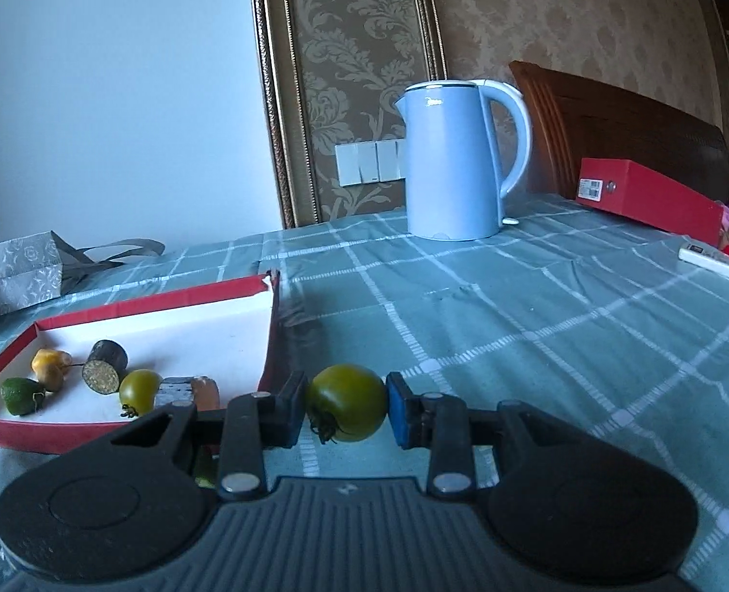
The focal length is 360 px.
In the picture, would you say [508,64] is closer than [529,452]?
No

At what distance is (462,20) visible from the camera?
2.288 feet

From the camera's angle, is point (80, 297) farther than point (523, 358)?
Yes

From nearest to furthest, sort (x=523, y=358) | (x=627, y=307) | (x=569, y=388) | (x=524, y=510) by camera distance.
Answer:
(x=524, y=510), (x=569, y=388), (x=523, y=358), (x=627, y=307)

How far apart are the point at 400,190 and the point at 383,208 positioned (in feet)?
0.177

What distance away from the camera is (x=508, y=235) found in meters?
0.496

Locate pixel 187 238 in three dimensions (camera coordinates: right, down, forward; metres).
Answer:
(-0.391, -0.127, 0.726)

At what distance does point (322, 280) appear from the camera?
406 millimetres

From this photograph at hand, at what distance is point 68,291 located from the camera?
1.528 feet

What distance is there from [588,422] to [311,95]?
0.719 metres

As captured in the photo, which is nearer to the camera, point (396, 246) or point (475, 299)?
point (475, 299)

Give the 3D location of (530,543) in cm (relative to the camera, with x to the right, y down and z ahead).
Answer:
(2.5, 3.7, 4.0)

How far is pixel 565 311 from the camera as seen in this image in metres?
0.285

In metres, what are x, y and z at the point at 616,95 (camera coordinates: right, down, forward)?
(0.855, -0.663, 0.846)

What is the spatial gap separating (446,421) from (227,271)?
0.447 metres

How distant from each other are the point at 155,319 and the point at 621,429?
40.0 centimetres

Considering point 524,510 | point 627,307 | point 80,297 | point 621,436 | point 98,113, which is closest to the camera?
point 524,510

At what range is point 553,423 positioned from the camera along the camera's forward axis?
7.5 cm

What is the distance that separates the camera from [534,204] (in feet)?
2.198

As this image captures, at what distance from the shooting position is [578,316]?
27.4cm

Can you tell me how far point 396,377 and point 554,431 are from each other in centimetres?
6.5

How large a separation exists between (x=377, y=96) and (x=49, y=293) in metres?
0.744

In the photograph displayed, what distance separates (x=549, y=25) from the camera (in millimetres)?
750
